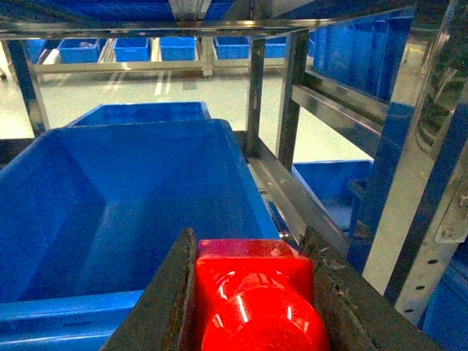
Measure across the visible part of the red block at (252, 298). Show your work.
Physical size: about 2.7 cm
Opposite edges: (195, 298), (312, 298)
Apparent size = 312 - 195 = 117 px
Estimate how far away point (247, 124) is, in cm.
106.2
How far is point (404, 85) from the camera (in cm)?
29.6
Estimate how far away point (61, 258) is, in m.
0.527
